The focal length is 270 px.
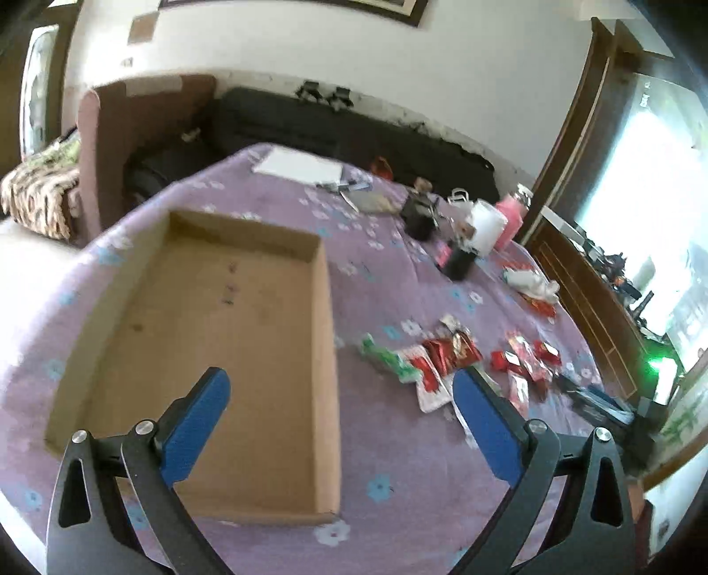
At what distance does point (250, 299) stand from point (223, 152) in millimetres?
1467

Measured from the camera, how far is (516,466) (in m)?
0.056

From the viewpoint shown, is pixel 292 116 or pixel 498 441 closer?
pixel 498 441

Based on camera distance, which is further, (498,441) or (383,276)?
(383,276)

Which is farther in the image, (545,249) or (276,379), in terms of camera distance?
(545,249)

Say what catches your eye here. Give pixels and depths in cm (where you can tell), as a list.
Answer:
- green packet [385, 358]: 25.4 cm
- pink bottle [511, 217]: 55.8 cm
- chair [120, 133]
- crumpled white cloth [531, 281]: 44.8 cm
- white tub [487, 226]: 49.8 cm

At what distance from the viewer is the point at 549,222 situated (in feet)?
3.838

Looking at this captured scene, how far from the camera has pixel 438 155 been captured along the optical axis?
1.382 metres

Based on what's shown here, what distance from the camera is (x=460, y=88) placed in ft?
4.014

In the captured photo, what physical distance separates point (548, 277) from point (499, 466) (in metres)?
1.421

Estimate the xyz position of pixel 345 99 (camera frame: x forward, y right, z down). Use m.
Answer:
(1.302, 0.028, -1.103)

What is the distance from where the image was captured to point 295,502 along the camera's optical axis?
0.480ft

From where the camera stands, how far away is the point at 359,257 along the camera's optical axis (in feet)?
1.279

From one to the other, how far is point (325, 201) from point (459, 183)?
50.30 inches

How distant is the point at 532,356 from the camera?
1.046 ft

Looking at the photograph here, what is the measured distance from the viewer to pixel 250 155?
0.571 meters

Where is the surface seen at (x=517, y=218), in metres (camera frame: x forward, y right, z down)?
(0.554, 0.436, -0.178)

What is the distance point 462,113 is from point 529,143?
0.543m
